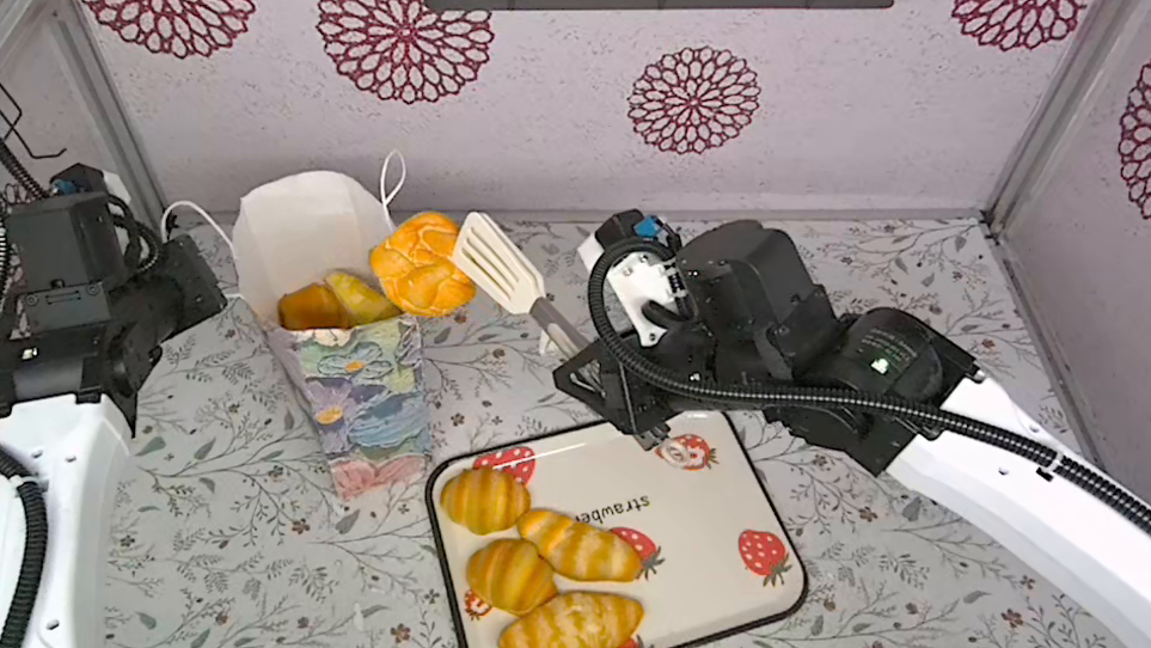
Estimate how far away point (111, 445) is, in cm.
51.8
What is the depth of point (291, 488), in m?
0.982
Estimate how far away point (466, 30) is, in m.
1.065
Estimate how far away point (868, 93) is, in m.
1.138
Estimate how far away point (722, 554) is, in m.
0.929
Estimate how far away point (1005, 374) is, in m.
1.076
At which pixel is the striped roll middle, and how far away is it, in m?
(595, 552), 0.892 m
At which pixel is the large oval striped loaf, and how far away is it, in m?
(571, 630), 0.832 m
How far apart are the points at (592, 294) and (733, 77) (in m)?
0.673
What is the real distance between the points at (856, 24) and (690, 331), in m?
0.643
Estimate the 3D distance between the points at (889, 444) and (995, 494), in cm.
5.5
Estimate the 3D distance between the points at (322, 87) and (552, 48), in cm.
29.4
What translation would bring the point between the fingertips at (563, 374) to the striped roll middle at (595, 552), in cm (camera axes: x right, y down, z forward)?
3.7, 19.4, 19.6
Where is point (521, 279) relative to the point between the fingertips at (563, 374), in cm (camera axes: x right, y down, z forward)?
-3.3, -7.5, -0.3
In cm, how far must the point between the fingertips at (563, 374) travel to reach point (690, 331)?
12.9
